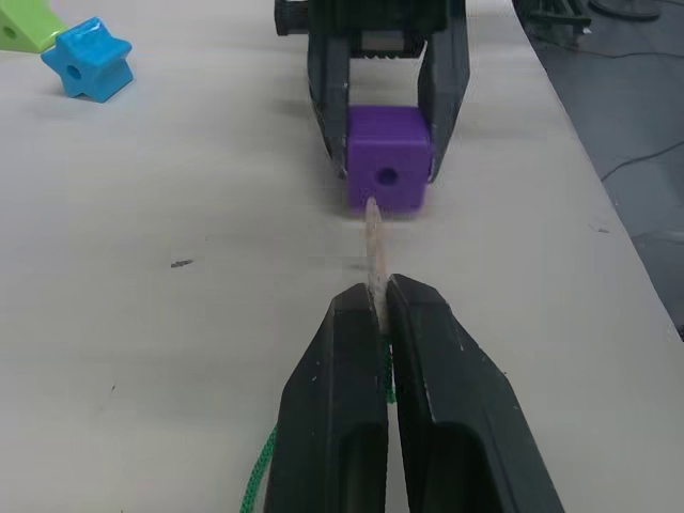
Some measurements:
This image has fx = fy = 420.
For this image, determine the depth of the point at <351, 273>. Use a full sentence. The point at <351, 273> sits 14.5 centimeters from the camera.
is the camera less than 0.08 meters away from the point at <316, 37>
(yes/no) No
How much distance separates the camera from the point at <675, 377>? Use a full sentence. The point at <675, 377> has a depth from the camera of 12.2 centimeters.
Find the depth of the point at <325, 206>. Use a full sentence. The z-distance from the camera to the point at <325, 206> is 16.6 centimeters.
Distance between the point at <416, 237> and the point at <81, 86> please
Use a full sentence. The Euclidean distance from the point at <416, 237> to the point at <81, 86> measures 18.5 centimeters.
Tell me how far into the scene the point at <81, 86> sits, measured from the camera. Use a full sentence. The point at <81, 86> sits 20.8 centimeters from the camera.
